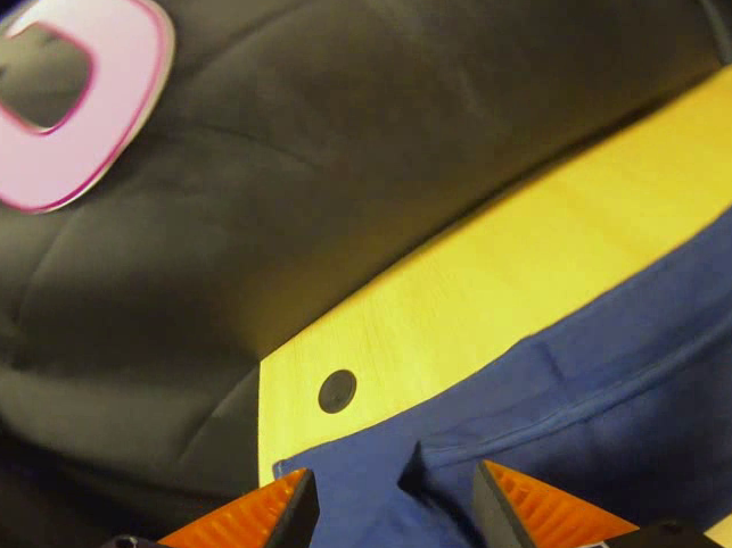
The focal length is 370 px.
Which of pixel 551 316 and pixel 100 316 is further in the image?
pixel 100 316

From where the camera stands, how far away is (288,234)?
352mm

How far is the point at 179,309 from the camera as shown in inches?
14.66

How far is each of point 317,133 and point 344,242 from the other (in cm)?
13.3

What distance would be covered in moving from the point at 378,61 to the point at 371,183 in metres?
0.130

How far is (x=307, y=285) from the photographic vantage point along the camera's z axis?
15.72 inches

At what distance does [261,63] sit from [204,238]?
0.627ft

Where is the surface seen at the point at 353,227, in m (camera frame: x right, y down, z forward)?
(-0.013, -0.053, 0.362)

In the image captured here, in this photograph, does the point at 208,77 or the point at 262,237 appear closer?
the point at 208,77

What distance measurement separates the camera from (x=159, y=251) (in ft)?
1.058

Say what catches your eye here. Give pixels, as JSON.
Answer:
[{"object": "yellow wooden table", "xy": [521, 249]}]

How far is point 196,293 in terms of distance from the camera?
0.366 m

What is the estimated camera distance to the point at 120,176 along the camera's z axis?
0.263m

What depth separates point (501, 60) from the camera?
0.244 meters

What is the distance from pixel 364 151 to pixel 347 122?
0.116ft

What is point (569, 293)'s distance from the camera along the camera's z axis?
245 millimetres

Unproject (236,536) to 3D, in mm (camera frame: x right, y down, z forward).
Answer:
(-40, 84, 74)
